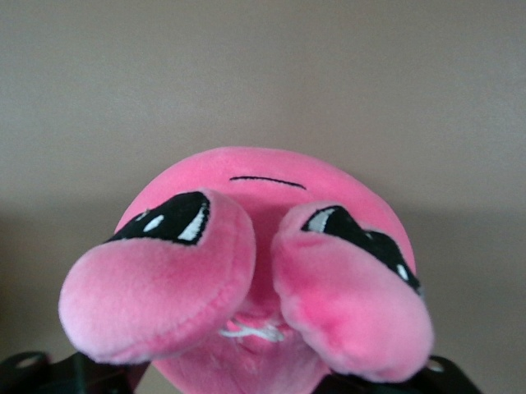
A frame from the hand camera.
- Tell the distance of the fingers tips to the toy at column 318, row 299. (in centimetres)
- I estimate 8.6 cm.
